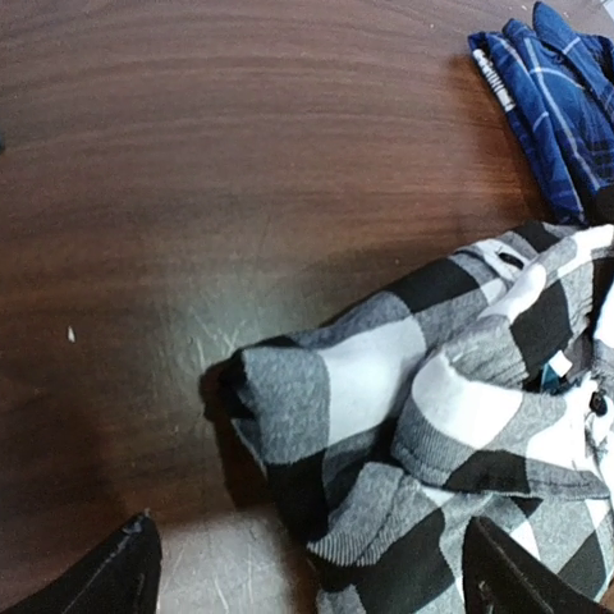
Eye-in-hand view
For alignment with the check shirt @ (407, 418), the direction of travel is right.
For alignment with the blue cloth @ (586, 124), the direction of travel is right.
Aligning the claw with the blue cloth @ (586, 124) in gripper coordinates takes 19 centimetres to the right and 11 centimetres up.
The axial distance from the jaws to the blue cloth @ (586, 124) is 21 centimetres.
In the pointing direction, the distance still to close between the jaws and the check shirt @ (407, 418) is 4 centimetres.
